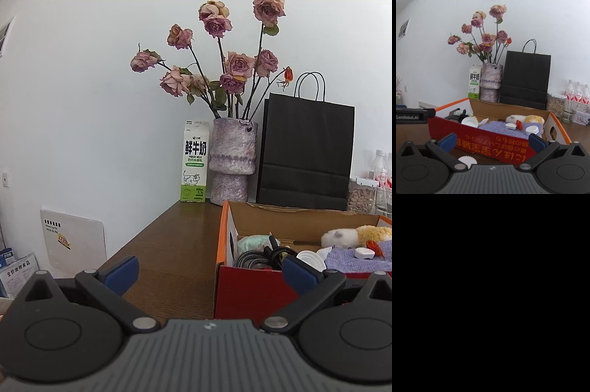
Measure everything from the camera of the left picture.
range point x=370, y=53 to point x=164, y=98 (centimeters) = 76.7
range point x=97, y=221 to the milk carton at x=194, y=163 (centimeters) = 51.1
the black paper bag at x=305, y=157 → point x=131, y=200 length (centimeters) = 60.2
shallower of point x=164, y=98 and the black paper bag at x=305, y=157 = black paper bag at x=305, y=157
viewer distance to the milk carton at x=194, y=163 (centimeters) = 62.9
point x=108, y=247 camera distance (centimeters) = 88.3
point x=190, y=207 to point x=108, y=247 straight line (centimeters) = 48.6
